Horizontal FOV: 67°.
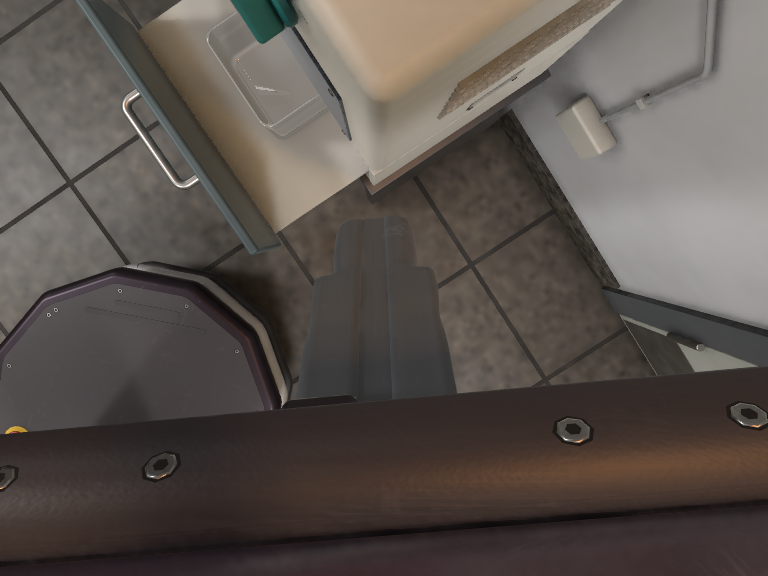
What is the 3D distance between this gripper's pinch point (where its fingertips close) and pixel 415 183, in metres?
1.116

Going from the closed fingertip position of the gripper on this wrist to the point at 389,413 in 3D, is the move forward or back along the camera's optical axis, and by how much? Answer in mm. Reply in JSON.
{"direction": "back", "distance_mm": 88}

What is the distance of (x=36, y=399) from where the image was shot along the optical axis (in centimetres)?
102.8

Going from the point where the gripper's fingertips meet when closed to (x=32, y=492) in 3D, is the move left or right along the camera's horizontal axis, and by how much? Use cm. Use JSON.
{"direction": "left", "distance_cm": 4.1}

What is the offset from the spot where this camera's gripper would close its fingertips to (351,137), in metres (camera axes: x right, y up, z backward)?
(-0.031, 0.139, -0.419)

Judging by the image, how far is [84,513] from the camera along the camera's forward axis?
6.7 centimetres

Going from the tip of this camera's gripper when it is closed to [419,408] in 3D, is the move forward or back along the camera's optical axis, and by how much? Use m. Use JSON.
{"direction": "back", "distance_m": 0.088}

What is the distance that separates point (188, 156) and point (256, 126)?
0.562 ft

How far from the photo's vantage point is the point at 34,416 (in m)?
1.031

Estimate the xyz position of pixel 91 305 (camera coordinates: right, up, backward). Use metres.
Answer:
(-0.507, -0.030, -1.012)

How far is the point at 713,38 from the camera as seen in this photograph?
0.524 metres

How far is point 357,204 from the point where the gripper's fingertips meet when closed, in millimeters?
1110

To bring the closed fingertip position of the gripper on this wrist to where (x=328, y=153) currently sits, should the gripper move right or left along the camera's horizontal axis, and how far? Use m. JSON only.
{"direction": "left", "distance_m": 0.074}

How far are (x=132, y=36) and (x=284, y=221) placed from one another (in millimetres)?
295

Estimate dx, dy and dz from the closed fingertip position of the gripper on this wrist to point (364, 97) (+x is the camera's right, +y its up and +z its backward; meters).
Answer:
(-0.007, 0.080, -0.115)

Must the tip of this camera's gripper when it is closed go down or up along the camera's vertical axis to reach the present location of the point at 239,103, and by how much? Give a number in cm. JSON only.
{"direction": "up", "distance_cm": 23.7}

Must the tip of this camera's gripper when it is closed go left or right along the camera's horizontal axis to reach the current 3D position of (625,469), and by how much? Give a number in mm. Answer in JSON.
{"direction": "right", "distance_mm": 29}

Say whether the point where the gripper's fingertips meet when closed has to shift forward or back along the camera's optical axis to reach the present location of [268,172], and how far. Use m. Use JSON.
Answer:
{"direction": "forward", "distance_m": 0.633}

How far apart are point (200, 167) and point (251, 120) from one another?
0.174m

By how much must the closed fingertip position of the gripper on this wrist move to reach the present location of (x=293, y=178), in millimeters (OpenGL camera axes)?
(-122, 139, -634)
